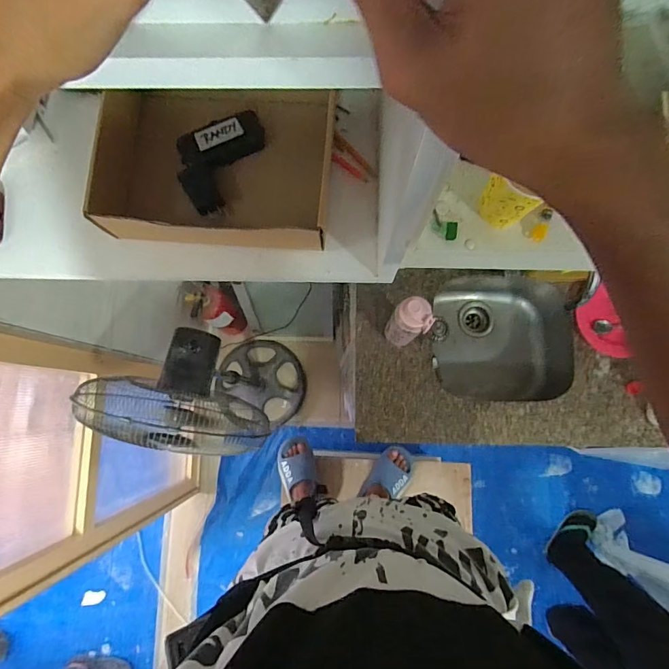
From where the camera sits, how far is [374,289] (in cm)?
113.3

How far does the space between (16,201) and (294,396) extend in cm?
157.2

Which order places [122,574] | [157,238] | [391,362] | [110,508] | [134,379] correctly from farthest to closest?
[122,574] → [110,508] → [391,362] → [134,379] → [157,238]

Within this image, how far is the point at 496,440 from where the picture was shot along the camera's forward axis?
3.617 ft

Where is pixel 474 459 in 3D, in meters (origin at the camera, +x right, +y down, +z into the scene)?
(0.648, 0.582, 1.972)

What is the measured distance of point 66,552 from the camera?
1.022m

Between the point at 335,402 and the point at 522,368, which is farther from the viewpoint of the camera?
the point at 335,402

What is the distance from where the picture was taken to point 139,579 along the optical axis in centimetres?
196.2

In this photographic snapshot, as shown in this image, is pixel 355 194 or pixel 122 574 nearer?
pixel 355 194

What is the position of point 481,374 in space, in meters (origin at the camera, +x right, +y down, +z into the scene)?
(0.493, 0.136, 1.424)

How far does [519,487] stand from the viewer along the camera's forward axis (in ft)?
6.461

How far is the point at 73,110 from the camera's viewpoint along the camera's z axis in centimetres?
56.9

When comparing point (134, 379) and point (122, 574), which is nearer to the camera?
point (134, 379)

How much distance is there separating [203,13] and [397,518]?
0.514 m

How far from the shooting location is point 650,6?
50.8 centimetres

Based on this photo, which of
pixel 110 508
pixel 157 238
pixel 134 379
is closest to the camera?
pixel 157 238

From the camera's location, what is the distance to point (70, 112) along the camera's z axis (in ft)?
1.864

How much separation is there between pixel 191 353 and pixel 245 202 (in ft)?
1.675

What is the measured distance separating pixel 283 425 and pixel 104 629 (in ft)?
4.044

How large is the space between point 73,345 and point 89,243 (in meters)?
0.585

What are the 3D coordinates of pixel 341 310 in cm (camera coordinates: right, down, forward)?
(2.9, -9.8, 172.7)

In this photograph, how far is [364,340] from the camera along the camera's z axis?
1.141 m

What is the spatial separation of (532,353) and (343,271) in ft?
3.377
